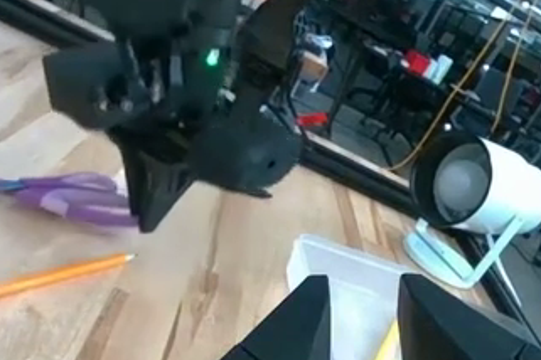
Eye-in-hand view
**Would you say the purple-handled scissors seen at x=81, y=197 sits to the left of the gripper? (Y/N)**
Y

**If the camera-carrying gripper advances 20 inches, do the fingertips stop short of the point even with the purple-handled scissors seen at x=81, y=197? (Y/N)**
N

